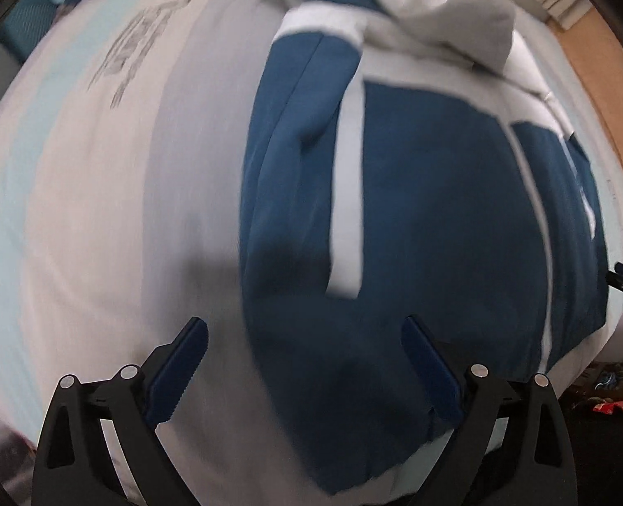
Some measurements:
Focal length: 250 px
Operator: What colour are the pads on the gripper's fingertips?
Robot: The fingertip pads are dark blue.
Operator: Can you tell how far the surface at (x=333, y=154) is from the camera in mm?
Robot: 147
Operator: How far does the bed at (x=99, y=212) lie from the point of view of this shot in mm?
Robot: 119
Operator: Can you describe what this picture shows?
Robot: A dark gripper with two open fingers is held above a piece of blue and white fabric lying on a pale, striped cloth surface.
Operator: How far back from the lens is the surface at (x=245, y=168) in mm?
Robot: 136
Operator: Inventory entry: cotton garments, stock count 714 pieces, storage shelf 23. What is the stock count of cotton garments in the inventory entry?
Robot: The stock count is 714 pieces.
